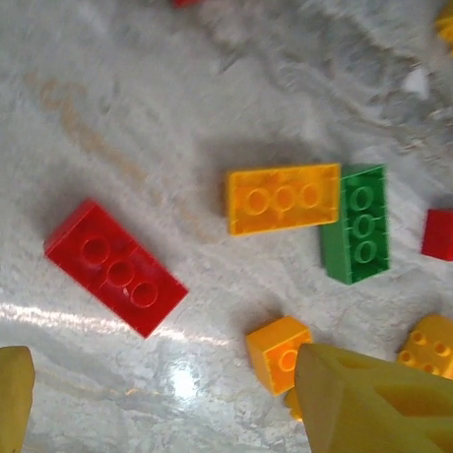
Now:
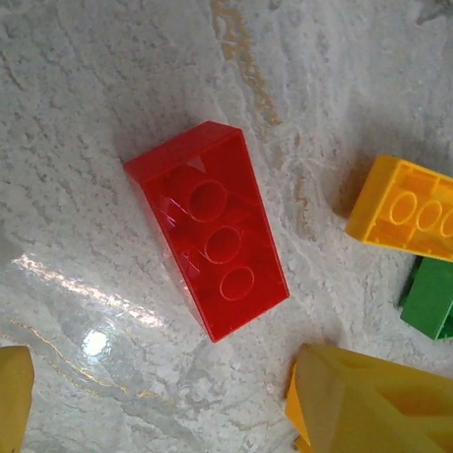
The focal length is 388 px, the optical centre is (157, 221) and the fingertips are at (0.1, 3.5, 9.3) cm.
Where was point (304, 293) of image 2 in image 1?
[229, 282]
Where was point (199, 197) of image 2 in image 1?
[91, 249]
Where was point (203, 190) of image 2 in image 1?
[91, 244]
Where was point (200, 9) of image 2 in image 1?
[57, 133]
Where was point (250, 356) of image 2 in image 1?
[206, 341]
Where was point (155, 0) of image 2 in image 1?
[26, 141]
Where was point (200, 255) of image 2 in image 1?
[110, 284]
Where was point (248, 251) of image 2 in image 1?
[142, 271]
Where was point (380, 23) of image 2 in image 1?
[191, 84]
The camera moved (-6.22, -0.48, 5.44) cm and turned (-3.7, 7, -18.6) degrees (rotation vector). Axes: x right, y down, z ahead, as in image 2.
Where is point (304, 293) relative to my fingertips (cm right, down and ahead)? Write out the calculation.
In image 1: (229, 282)
Lens distortion: small
Corrected for the turn = (229, 282) rotated by (3.7, -7, 18.6) degrees = (163, 268)
Shift in x = 163 - 304 = -141 px
Pixels from centre = 163 - 157 = 6 px
Depth = (focal length * move right - pixels from centre * move ahead) / shift = (388 * (-6.22) - 6 * 5.44) / (-141) = (-2413.36 - 32.64) / (-141) = -2446 / (-141) = 17.3 cm
Right of the camera = (x - centre x) * depth / focal length = (304 - 157) * 17.3 / 388 = 6.6 cm
Down from the camera = (y - centre y) * depth / focal length = (293 - 221) * 17.3 / 388 = 3.2 cm
Offset = (right, down, depth) - fingertips = (6.6, 3.2, 17.3) - (0.1, 3.5, 9.3) = (6.5, -0.3, 8.0) cm
Between the fingers? no
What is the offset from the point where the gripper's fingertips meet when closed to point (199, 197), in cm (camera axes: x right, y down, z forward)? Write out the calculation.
In image 1: (91, 249)
Lens distortion: small
Corrected for the turn = (91, 249) rotated by (3.7, -7, 18.6) degrees = (40, 194)
Shift in x = 40 - 199 = -159 px
Pixels from centre = 40 - 157 = -117 px
Depth = (focal length * move right - pixels from centre * move ahead) / shift = (388 * (-6.22) - (-117) * 5.44) / (-159) = (-2413.36 - (-636.48)) / (-159) = -1776.88 / (-159) = 11.2 cm
Right of the camera = (x - centre x) * depth / focal length = (199 - 157) * 11.2 / 388 = 1.2 cm
Down from the camera = (y - centre y) * depth / focal length = (197 - 221) * 11.2 / 388 = -0.7 cm
Offset = (right, down, depth) - fingertips = (1.2, -0.7, 11.2) - (0.1, 3.5, 9.3) = (1.1, -4.2, 1.9) cm
Between the fingers? no
